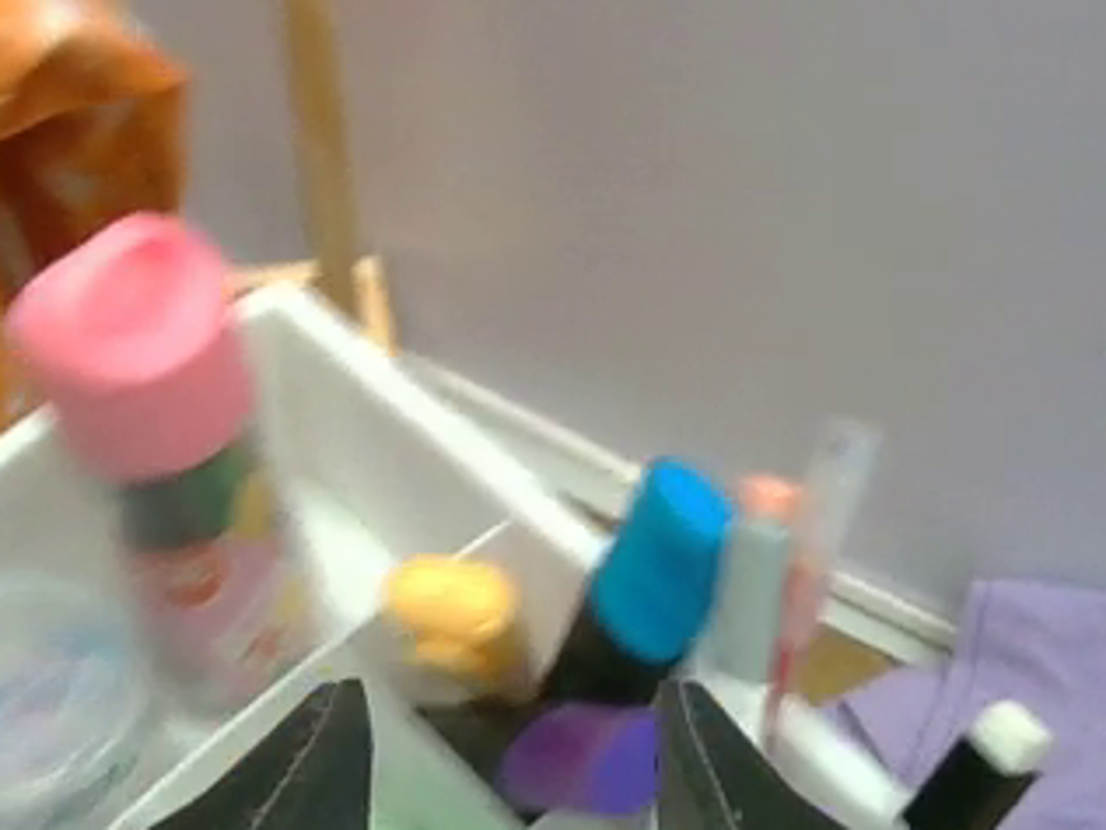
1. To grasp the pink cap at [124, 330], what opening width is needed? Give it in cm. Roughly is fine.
4 cm
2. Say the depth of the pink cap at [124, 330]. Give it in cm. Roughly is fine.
26 cm
